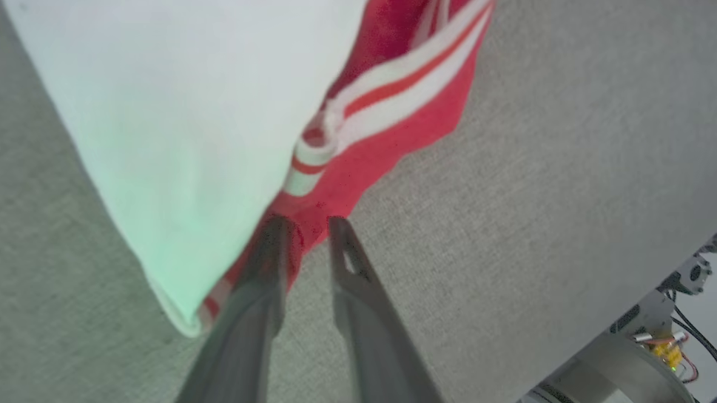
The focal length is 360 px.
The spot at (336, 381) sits 169 millimeters from the camera.
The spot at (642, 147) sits 190 millimeters from the camera.
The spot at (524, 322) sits 196 millimeters from the camera.
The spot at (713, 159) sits 211 millimeters from the camera.
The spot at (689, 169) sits 205 millimeters from the camera.
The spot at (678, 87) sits 189 millimeters from the camera.
